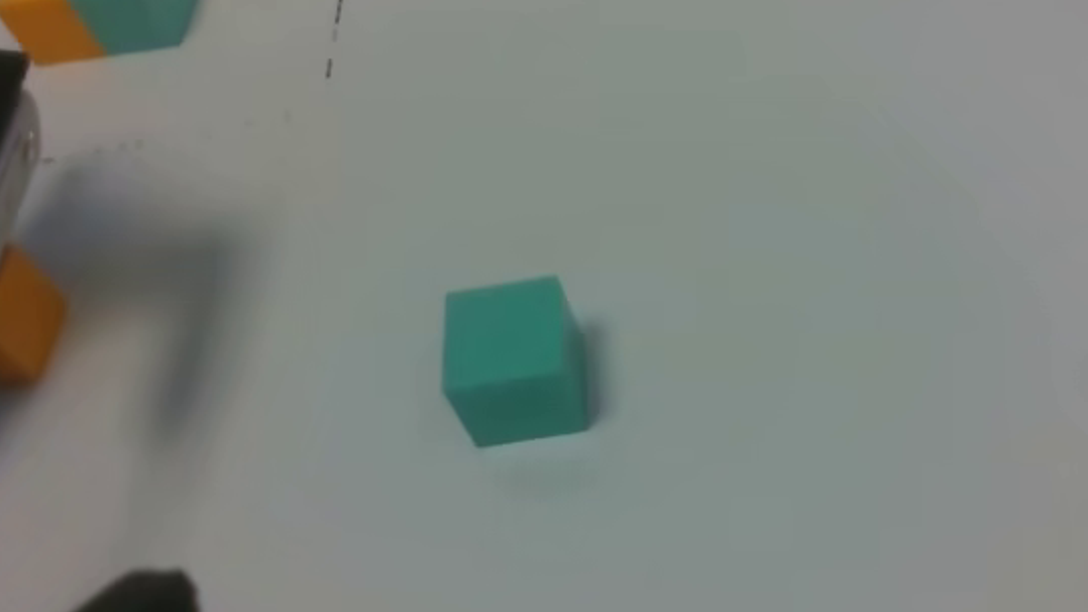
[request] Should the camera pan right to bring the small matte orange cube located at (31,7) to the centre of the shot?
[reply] no
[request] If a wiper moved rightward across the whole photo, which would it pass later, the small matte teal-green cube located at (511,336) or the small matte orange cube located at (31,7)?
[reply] the small matte teal-green cube
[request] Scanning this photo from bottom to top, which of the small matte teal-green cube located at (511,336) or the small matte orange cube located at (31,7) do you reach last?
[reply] the small matte orange cube
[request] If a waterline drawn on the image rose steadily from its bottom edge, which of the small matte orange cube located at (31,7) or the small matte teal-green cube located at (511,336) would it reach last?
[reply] the small matte orange cube
